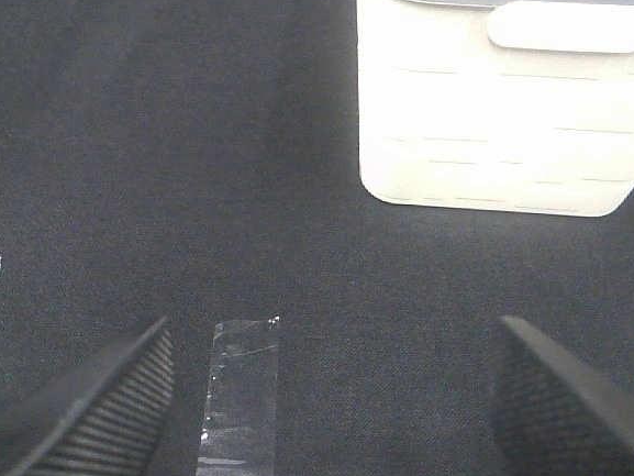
Could you figure out which of the spot at (587, 406) and the spot at (554, 198) is farther away? Answer in a sentence.
Of the pair the spot at (587, 406) and the spot at (554, 198), the one farther out is the spot at (554, 198).
Could you figure out which of the spot at (209, 139) and the spot at (585, 109) is farther away? Answer in a sentence.
Of the pair the spot at (209, 139) and the spot at (585, 109), the one farther out is the spot at (209, 139).
Could you figure out which of the spot at (274, 143) and the spot at (218, 353) is farther away? Answer in a sentence.
Of the pair the spot at (274, 143) and the spot at (218, 353), the one farther out is the spot at (274, 143).
Checking: how far is the spot at (254, 113) from my camera right now? Answer in a sentence.
From the viewpoint of this photo, the spot at (254, 113) is 50.1 centimetres away.
Measure the spot at (209, 139) to the spot at (587, 406), straight line. Reply in plain English.
Straight-line distance, the spot at (209, 139) to the spot at (587, 406): 43.6 centimetres.
